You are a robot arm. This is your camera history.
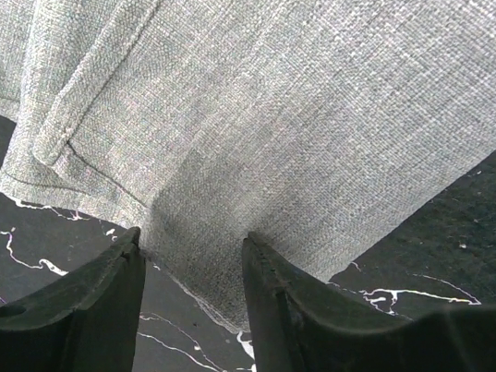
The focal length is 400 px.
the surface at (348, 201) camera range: 12.9 cm
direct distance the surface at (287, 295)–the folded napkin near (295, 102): 6.1 cm
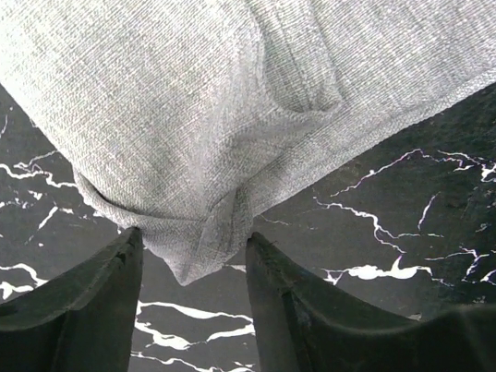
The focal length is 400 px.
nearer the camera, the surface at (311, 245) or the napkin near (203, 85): The napkin near (203, 85)
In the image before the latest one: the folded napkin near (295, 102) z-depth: 12.3 cm
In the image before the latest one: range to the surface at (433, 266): 15.5 cm
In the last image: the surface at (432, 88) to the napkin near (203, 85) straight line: 7.2 cm
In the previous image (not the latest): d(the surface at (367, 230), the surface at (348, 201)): 1.3 cm
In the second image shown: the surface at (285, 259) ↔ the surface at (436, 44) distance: 7.8 cm
